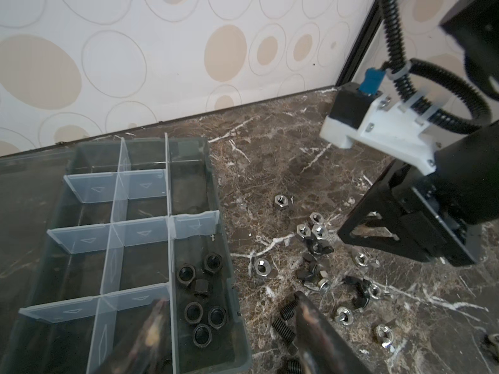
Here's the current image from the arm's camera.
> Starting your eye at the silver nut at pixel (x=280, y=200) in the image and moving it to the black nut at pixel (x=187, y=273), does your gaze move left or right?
left
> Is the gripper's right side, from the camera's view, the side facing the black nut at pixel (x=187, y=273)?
no
